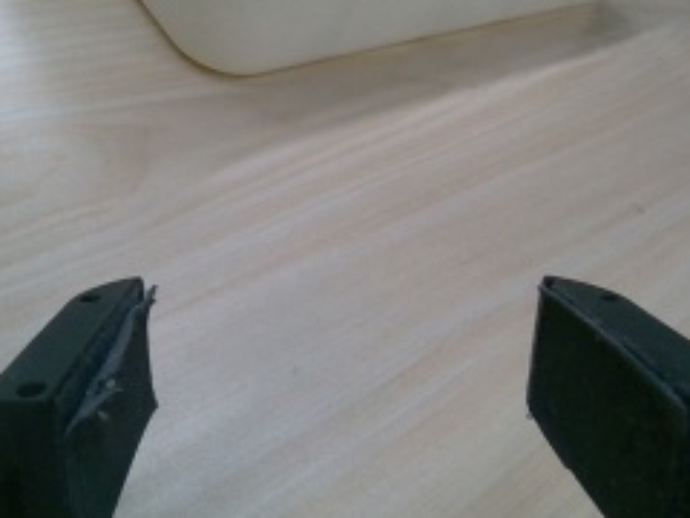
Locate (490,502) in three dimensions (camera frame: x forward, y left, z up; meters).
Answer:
(0.169, -0.038, -0.065)

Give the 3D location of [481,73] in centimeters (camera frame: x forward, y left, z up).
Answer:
(29.0, -6.0, 8.3)

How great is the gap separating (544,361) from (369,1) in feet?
0.568

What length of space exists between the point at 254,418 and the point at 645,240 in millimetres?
182

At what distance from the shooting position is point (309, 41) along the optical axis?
23.0 cm

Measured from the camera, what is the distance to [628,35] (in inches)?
14.48

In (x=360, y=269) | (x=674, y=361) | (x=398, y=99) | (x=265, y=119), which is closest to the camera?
(x=674, y=361)

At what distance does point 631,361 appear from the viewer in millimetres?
79

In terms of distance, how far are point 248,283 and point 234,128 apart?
0.208 ft

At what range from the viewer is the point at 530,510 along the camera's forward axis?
6.80 inches

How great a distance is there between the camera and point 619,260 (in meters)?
0.247

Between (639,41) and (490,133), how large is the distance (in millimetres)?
161

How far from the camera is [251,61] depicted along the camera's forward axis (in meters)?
0.220

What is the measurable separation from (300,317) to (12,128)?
0.105 meters

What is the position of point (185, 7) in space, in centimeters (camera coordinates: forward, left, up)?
(20.8, 5.4, 8.4)

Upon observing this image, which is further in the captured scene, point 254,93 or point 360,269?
point 254,93

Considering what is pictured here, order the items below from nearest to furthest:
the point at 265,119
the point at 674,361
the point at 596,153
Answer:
the point at 674,361 → the point at 265,119 → the point at 596,153

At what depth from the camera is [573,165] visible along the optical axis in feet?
0.898

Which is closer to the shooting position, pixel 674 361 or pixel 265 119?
pixel 674 361

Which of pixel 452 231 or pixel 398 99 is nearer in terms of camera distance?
pixel 452 231

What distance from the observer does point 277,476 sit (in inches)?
5.99

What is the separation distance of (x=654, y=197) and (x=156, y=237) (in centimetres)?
21.3

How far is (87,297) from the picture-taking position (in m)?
0.088
